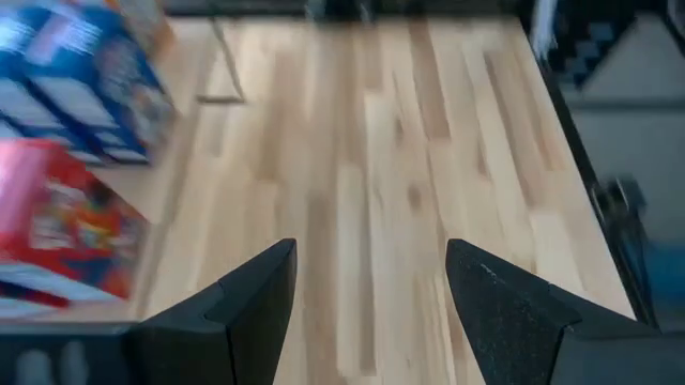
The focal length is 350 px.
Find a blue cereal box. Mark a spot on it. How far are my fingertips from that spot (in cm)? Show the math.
Where the fingertips would meet: pixel (376, 255), depth: about 11.0 cm
Blue cereal box: pixel (89, 70), depth: about 24.6 cm
Forward = object depth - fingertip depth = 24.6 - 11.0 = 13.6 cm
Right of the fingertips: about -19.3 cm
Down from the fingertips: about -10.9 cm
Straight-line distance = sqrt(forward^2 + right^2 + down^2) = sqrt(13.6^2 + (-19.3)^2 + (-10.9)^2) = 26.0 cm
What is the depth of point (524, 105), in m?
0.582
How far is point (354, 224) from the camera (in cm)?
47.5
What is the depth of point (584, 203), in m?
0.493
